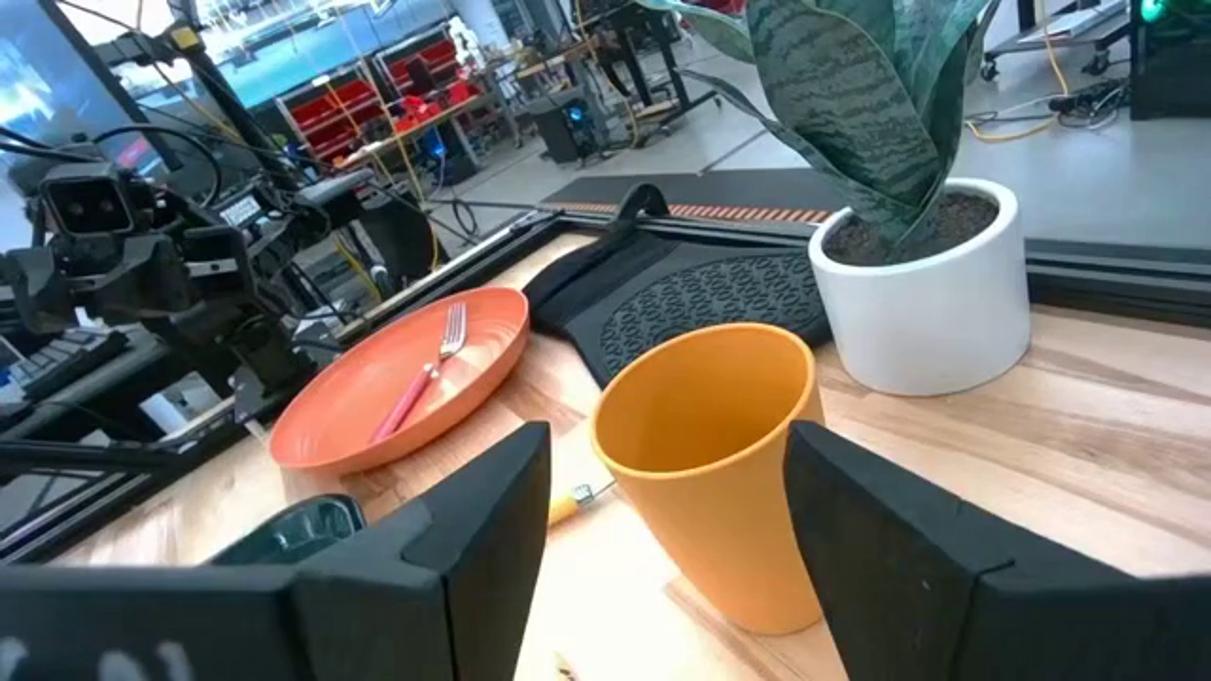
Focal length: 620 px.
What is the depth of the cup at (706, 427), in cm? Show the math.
Physical size ≈ 9.9 cm
Endpoints: (705, 596), (707, 327)
Size in pixels = √((707 − 705)² + (596 − 327)²) = 269 px
Depth = focal length × physical size ÷ size in pixels = 620 × 9.9 ÷ 269 = 22.8 cm
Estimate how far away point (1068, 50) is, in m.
2.51
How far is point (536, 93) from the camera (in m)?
3.93
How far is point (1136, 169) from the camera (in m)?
1.77
